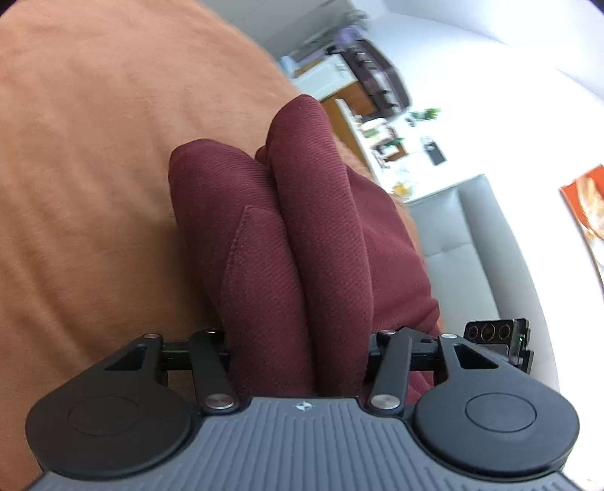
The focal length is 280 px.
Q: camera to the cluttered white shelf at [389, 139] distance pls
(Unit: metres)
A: Close to 1.354m.
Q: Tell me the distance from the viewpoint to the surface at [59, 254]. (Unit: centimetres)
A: It's about 9.8cm away.
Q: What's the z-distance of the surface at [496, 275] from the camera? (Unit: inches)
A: It's 37.5in away.
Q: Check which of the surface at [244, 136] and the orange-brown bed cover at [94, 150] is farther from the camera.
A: The surface at [244, 136] is the farther one.
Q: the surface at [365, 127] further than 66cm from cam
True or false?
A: true
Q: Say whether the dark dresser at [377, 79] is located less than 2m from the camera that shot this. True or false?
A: true
